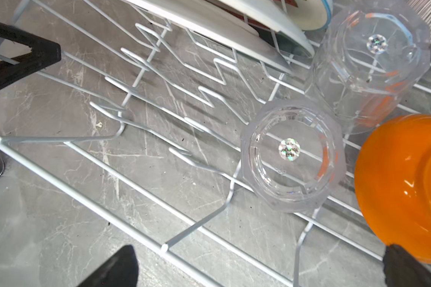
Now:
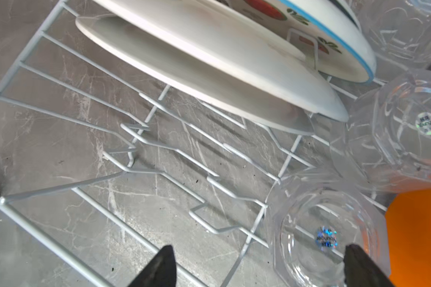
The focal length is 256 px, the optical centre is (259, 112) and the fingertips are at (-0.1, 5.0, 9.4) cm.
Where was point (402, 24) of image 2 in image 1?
out of view
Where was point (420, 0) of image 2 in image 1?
out of view
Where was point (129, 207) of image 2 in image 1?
[122, 168]
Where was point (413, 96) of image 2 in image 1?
[364, 22]
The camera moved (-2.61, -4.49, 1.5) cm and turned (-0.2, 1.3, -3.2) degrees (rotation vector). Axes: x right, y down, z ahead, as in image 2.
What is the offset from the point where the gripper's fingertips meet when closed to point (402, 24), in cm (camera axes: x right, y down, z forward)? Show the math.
Same point in image 1: out of view, so can't triangulate
Depth by eye ~ 18.9 cm
Right of the camera ~ 10.6 cm
Down from the camera ~ -6.1 cm
Offset = (right, down, depth) - fingertips = (10.6, -6.1, 18.9) - (-0.1, 5.0, 9.4) = (10.7, -11.1, 9.5) cm
Between the fingers? no
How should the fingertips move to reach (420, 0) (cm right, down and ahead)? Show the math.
Same point in image 1: out of view, so can't triangulate
Depth by eye ~ 17.5 cm
Right of the camera ~ 11.0 cm
Down from the camera ~ -7.2 cm
Offset = (right, down, depth) - fingertips = (11.0, -7.2, 17.5) - (-0.1, 5.0, 9.4) = (11.1, -12.2, 8.1) cm
Between the fingers? no
